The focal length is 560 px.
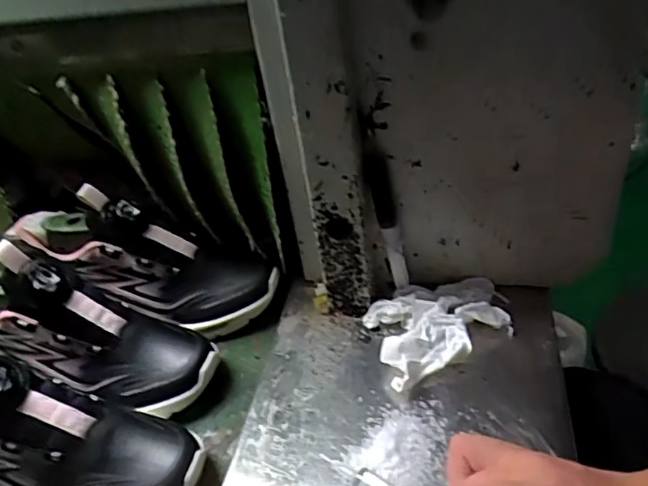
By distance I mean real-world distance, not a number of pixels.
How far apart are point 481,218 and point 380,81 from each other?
143 millimetres

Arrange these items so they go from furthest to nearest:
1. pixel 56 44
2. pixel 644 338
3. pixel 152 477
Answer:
pixel 644 338
pixel 56 44
pixel 152 477

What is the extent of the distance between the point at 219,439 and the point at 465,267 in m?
0.253

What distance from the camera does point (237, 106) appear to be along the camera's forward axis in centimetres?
44.3

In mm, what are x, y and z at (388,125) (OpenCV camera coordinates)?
(49, -89, 426)

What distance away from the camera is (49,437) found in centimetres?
38.6

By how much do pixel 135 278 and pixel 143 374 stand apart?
0.100 m

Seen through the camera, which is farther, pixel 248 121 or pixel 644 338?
pixel 644 338

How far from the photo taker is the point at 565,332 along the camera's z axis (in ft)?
3.353

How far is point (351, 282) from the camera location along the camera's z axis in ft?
1.578

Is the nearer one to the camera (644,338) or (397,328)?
(397,328)

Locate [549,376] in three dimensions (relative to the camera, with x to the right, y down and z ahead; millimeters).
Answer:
(170, 100, 425)

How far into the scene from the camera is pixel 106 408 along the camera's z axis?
0.415 m

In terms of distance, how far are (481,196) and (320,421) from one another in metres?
0.214

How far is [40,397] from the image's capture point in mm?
390

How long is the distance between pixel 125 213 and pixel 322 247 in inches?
7.23

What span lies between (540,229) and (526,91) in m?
0.118

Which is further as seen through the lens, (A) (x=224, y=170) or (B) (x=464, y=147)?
(A) (x=224, y=170)

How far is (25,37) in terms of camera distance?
0.432m

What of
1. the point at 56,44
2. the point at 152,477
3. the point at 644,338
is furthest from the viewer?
the point at 644,338

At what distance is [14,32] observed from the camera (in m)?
0.433

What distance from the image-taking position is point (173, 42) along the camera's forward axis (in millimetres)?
429

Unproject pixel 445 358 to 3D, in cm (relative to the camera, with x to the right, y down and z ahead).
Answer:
(9.5, 9.1, 44.2)
